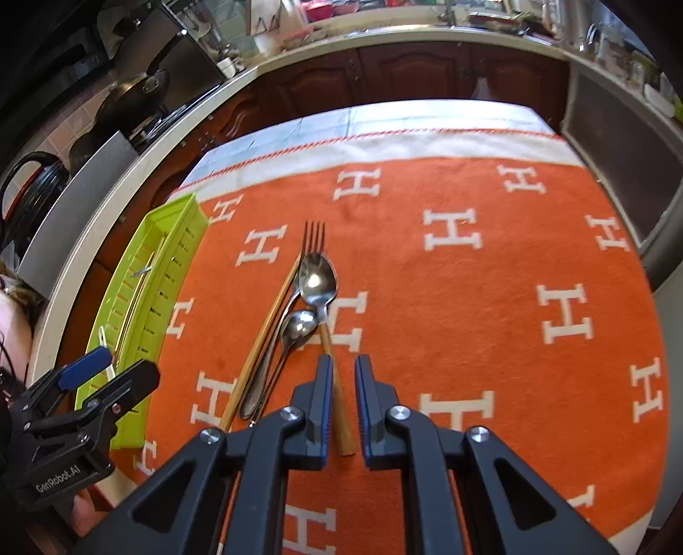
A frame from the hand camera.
Query: Distance from camera to pixel column 219, row 252 minus distance to the wooden handle at column 339, row 406: what is it? A rough figure will do.
Result: 0.11m
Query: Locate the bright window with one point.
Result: no bright window visible
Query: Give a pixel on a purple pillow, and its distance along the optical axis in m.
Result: not visible
Query: Is pixel column 216, row 252 nearer to the point the photo was taken from than pixel column 396, row 97?
Result: yes
Query: Work out how far pixel column 494, row 424 is from the camera's viewpoint. A rough figure will do.
Result: 0.12m
